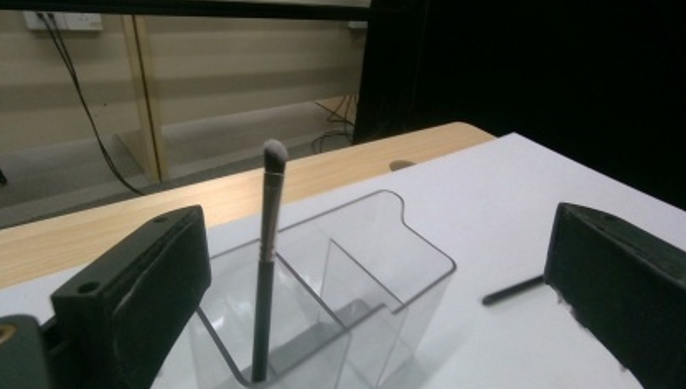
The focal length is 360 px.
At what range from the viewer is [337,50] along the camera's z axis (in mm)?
1689

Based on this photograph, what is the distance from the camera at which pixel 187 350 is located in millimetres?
218

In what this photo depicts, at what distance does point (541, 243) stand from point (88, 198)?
4.800 feet

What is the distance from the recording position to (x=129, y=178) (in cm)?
140.8

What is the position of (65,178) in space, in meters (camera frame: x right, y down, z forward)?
(-1.062, -0.060, 1.353)

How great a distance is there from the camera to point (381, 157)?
511mm

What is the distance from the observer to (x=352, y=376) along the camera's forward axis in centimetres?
16.5

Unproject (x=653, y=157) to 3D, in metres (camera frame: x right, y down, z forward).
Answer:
(0.718, -0.086, 0.821)

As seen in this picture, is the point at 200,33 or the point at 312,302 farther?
the point at 200,33

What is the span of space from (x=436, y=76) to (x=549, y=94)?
17.76 inches

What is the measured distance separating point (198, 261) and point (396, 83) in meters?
1.43

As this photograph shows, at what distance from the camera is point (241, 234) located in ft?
1.01

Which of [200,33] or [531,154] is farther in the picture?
[200,33]

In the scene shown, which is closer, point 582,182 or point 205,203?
point 205,203

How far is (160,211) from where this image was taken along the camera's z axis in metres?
0.35

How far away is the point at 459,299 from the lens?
0.29 m

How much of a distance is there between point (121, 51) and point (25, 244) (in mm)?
1029

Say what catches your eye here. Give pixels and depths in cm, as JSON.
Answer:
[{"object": "brush", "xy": [266, 262], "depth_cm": 16.0}]
